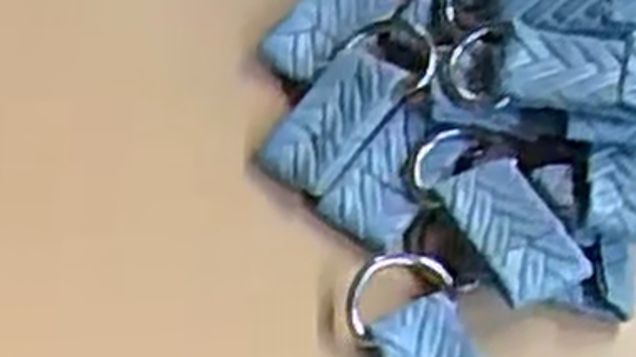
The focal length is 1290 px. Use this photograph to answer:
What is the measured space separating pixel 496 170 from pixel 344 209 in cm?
3.5

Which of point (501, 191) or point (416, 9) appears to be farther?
point (416, 9)

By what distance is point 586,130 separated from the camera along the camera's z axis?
291 mm

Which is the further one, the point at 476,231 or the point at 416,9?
the point at 416,9

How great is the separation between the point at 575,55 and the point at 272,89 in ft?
0.24

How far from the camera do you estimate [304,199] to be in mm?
299

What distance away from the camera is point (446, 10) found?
1.048 feet

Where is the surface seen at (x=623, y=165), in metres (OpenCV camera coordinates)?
(0.067, -0.003, 0.290)

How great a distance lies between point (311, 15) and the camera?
0.32 m

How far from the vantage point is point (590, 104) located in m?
0.29

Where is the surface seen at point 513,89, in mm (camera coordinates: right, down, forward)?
(44, -20, 295)

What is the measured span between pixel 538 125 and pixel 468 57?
23 mm

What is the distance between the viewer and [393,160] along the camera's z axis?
0.30 m

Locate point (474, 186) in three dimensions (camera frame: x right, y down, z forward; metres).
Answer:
(0.035, 0.002, 0.291)

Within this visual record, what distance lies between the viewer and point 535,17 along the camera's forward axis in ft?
1.00

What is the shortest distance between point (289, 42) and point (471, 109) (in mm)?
50

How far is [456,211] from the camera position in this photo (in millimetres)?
287

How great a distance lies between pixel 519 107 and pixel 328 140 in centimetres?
4.4

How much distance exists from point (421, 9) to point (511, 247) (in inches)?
2.89

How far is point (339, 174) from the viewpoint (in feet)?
0.97
